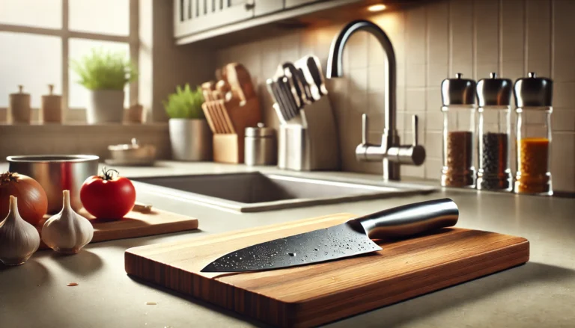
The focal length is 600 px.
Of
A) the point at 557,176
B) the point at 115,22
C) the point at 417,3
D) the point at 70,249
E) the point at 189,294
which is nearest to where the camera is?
the point at 189,294

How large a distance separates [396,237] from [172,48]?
2.22 meters

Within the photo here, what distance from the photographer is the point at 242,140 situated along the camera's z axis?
238 cm

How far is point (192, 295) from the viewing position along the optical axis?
586mm

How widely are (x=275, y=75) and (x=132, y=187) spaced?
1.27 meters

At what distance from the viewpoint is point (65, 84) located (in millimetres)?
2654

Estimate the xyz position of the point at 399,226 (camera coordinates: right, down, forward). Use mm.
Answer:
(134, 75, 721)

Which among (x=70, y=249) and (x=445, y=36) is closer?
(x=70, y=249)

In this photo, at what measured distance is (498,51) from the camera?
5.20ft

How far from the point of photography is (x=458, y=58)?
1688 millimetres

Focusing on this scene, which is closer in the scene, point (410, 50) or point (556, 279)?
point (556, 279)

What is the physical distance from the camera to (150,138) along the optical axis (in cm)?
259

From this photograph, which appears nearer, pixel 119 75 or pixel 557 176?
pixel 557 176

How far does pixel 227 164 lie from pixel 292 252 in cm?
173

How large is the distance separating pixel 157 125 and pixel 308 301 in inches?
86.2

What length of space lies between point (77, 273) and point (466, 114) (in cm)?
125

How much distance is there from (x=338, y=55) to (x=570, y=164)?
0.62 metres

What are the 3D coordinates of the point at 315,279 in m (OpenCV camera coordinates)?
(0.03, 0.11, 0.56)

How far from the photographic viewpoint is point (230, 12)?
2.22m

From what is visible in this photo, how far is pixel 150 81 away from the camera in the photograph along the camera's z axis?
8.96 feet

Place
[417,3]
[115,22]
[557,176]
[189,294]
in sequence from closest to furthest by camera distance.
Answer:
[189,294], [557,176], [417,3], [115,22]

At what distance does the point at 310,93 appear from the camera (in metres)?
2.04

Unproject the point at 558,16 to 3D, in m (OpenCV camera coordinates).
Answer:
(0.65, -0.36, 1.45)
